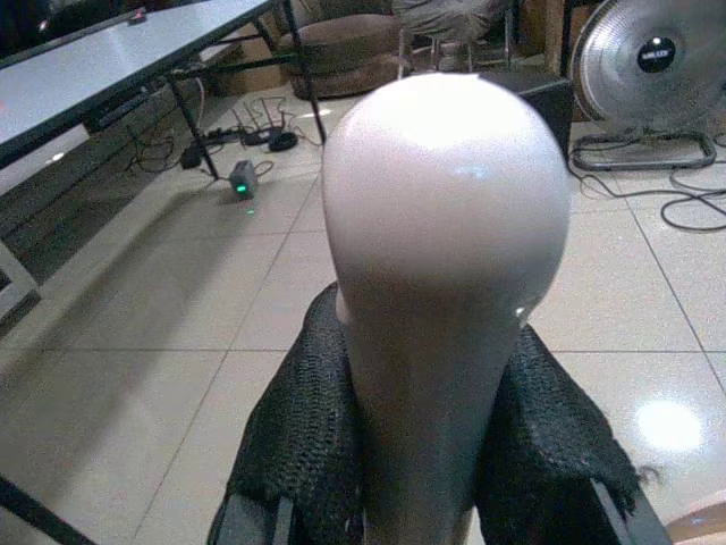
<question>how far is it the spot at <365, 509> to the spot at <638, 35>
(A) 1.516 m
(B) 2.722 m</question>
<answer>A</answer>
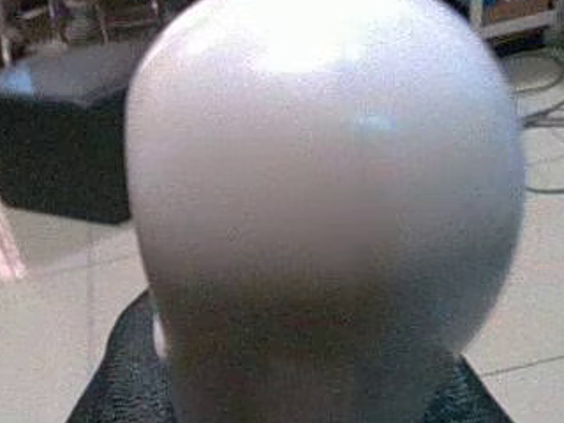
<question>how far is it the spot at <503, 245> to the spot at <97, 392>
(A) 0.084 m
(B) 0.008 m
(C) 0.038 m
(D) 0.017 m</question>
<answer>C</answer>
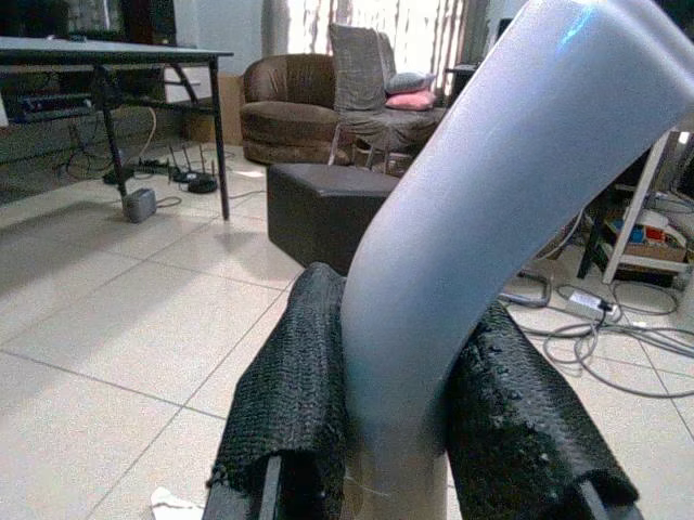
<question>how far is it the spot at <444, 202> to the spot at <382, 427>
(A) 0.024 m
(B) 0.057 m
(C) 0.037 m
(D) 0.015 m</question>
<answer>C</answer>
